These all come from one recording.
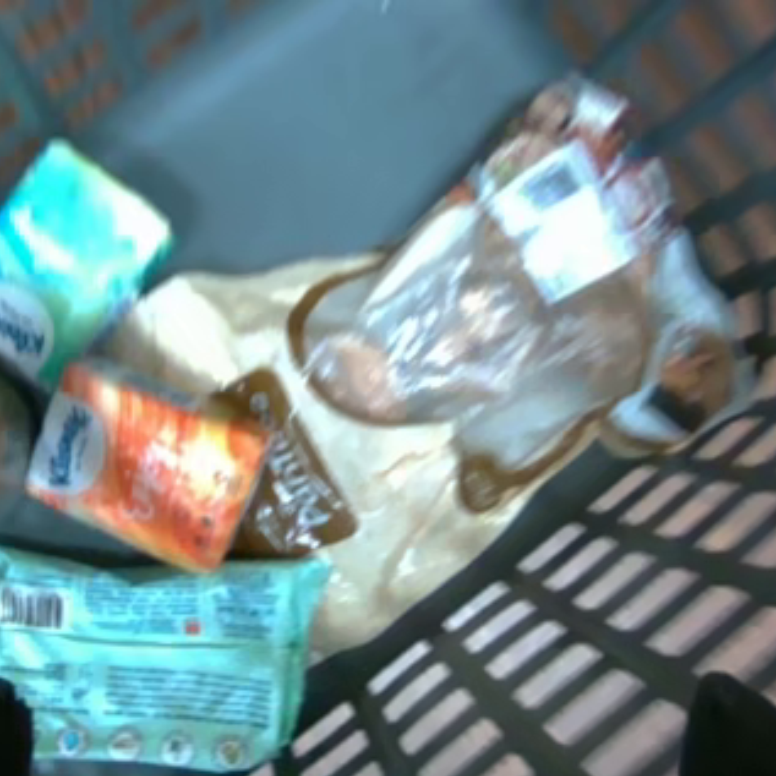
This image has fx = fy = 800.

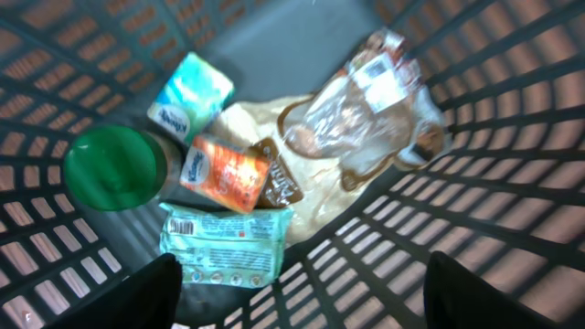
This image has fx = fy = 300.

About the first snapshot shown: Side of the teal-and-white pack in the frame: left.
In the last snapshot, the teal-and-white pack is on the left.
